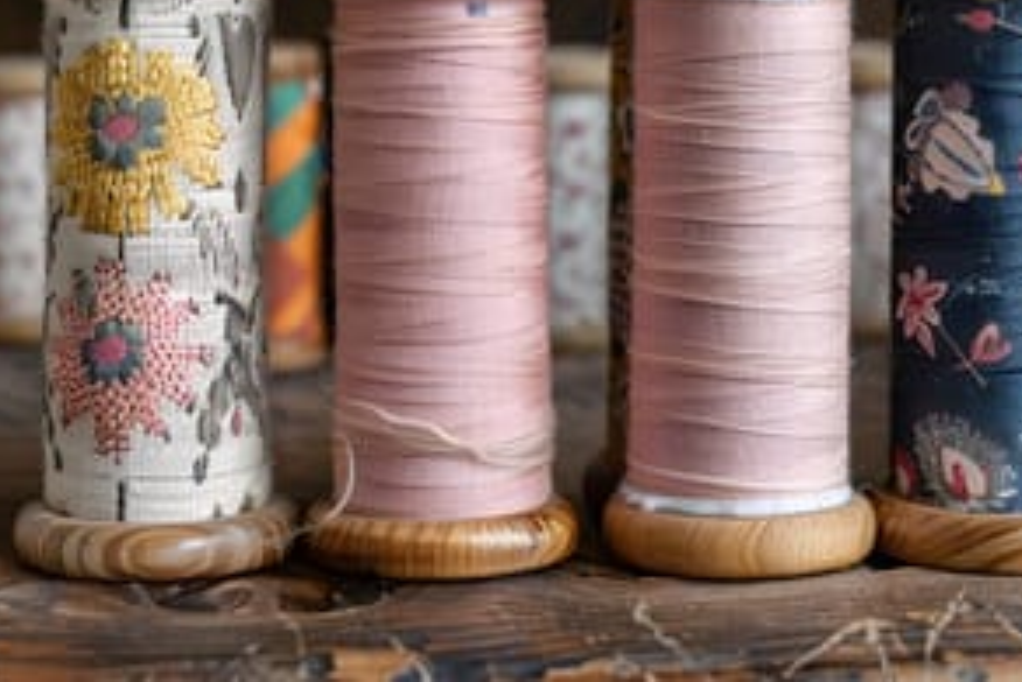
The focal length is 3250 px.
What's farther from the viewpoint: the cream thread spool at (155, 257) or the white thread spool at (5, 201)?
A. the cream thread spool
B. the white thread spool

B

